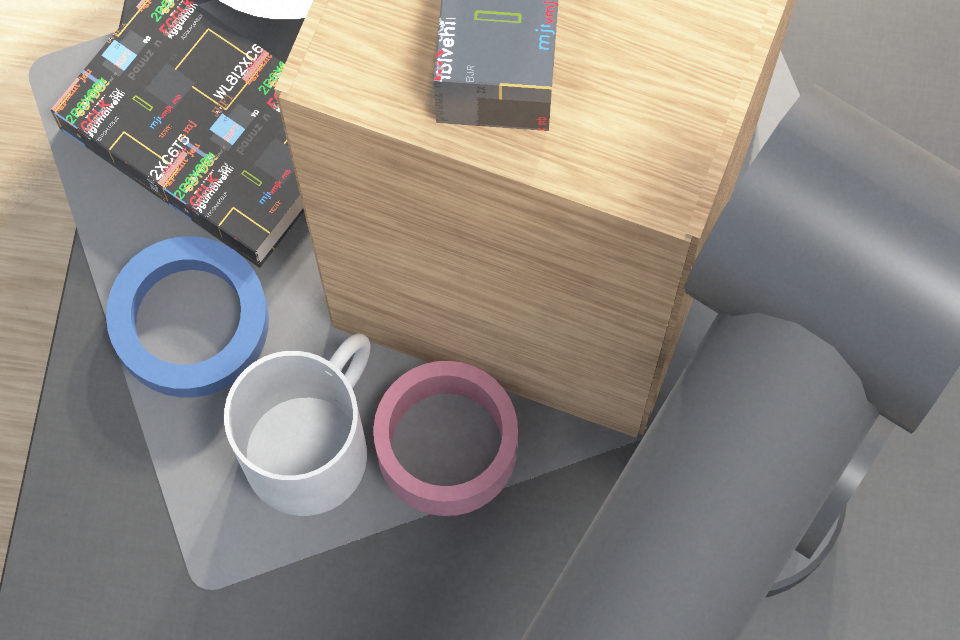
The mug at <300, 427> appears at a camera distance of 1.49 metres.
Between the spot at pixel <794, 438> and the book at <191, 122>, the one more in the foreground is the spot at pixel <794, 438>.
In this image, the depth of the spot at pixel <677, 279> is roughly 1.15 metres.
In this photo, of the spot at pixel <3, 547> and the spot at pixel <888, 427>, the one closer to the camera is the spot at pixel <888, 427>.
